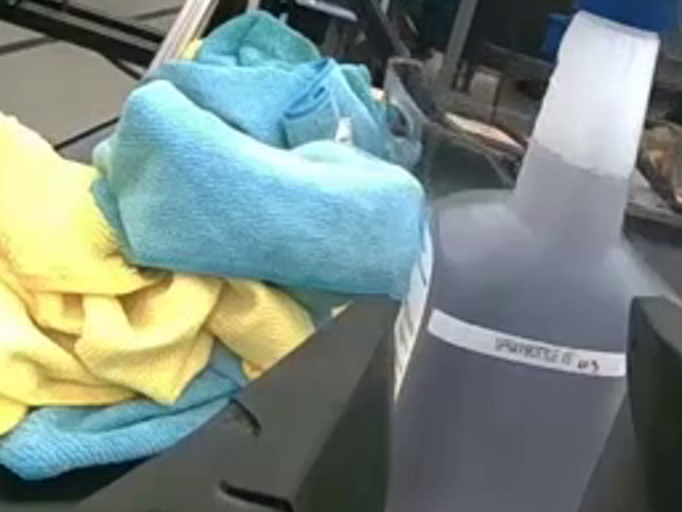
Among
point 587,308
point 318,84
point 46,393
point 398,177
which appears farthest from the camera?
point 318,84

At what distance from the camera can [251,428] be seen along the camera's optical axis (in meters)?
0.072

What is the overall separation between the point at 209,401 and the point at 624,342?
6.95 inches

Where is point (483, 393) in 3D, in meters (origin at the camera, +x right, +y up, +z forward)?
(0.051, -0.048, 0.308)

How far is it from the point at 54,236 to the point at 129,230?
0.028 metres

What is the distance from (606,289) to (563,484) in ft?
0.267

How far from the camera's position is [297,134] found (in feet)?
1.952

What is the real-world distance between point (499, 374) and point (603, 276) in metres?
0.050

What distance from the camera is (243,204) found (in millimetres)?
353

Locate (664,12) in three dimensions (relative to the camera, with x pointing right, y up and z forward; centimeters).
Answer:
(10.7, 8.0, 26.9)

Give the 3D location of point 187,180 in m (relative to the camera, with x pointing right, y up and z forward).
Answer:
(-0.059, 0.031, 0.349)

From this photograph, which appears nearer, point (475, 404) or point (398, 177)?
point (475, 404)

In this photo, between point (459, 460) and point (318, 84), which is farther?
point (318, 84)

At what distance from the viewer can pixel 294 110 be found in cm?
59.6

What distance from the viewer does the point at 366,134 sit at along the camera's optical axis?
64.3 centimetres

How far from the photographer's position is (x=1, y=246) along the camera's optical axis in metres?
0.353

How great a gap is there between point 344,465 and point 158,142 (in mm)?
289

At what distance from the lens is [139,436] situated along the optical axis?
35.2cm

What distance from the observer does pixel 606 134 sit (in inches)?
11.17

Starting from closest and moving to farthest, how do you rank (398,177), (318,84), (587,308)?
1. (587,308)
2. (398,177)
3. (318,84)

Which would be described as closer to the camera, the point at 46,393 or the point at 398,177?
the point at 46,393

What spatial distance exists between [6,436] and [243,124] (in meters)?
0.306

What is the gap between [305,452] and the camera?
6.8cm
